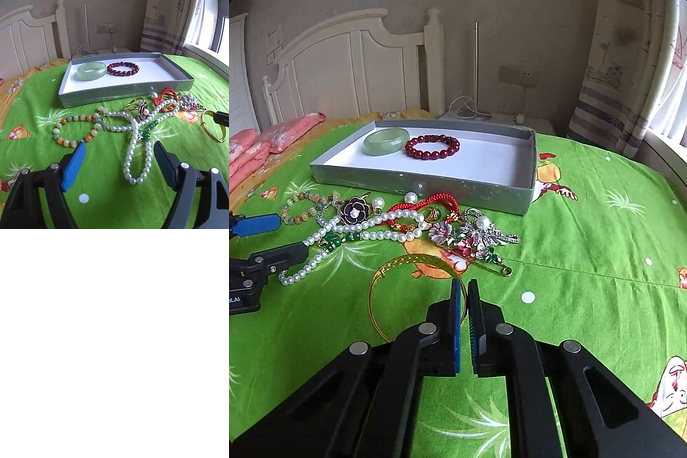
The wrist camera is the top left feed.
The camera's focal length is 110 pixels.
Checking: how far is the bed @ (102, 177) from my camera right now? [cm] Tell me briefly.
The camera depth at the bed @ (102, 177) is 12.0 centimetres.
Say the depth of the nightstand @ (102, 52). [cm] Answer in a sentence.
The z-distance from the camera to the nightstand @ (102, 52) is 84.5 centimetres.
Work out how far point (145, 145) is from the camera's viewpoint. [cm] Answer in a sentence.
From where the picture was taken, point (145, 145) is about 14.7 centimetres away.
